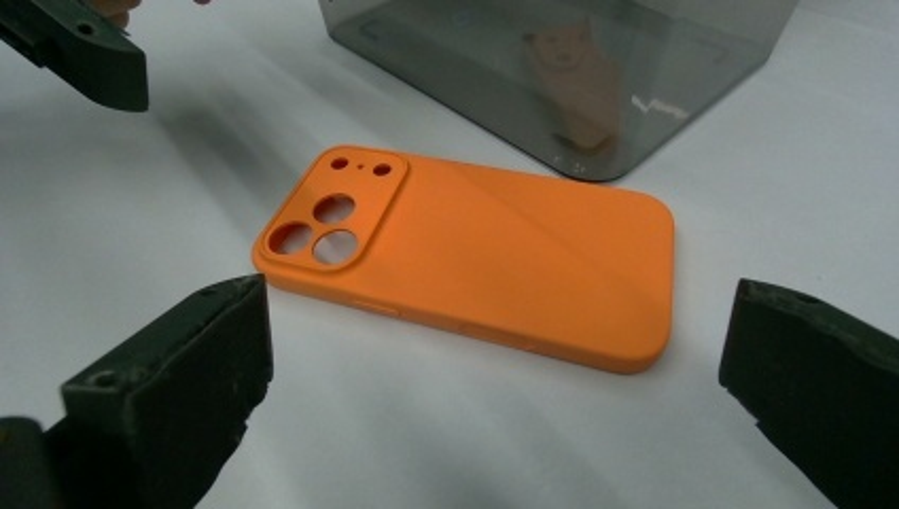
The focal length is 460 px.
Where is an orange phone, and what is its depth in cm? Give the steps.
Position in the image: (516, 259)
Endpoints: (286, 200), (670, 293)
Span in the image = sqrt((670 - 286)**2 + (293 - 200)**2) = 395 px
Actual span ~ 14.7 cm
Depth = focal length * actual span / span in the image = 460 * 14.7 / 395 = 17.1 cm
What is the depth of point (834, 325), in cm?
7.1
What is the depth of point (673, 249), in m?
0.162
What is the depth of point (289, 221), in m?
0.179
